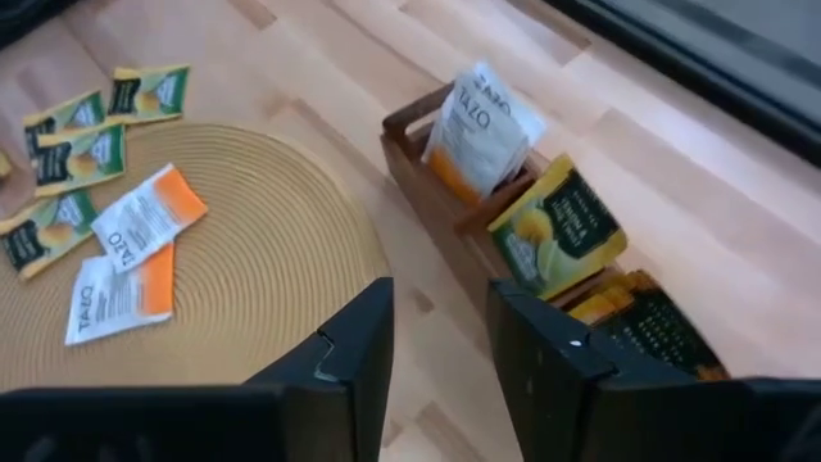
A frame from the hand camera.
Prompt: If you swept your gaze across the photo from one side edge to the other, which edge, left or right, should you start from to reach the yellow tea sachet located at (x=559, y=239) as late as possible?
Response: left

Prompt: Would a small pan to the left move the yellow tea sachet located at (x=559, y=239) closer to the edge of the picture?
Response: yes

